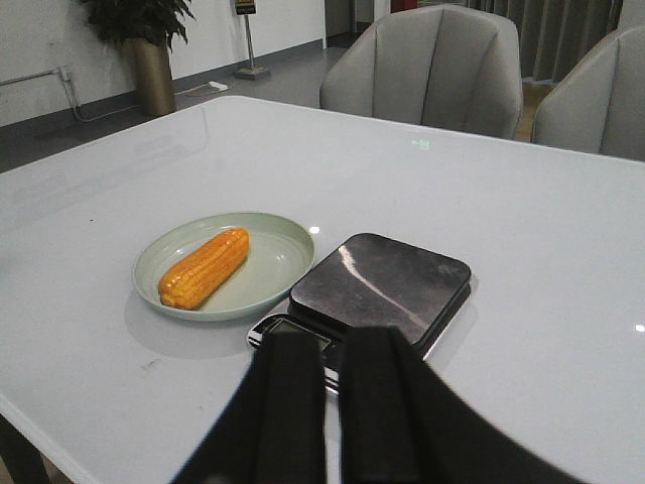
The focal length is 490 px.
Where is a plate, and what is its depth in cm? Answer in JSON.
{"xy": [280, 252], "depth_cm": 58.3}
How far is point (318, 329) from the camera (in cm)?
44.1
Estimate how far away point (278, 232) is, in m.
0.610
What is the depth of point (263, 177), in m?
0.792
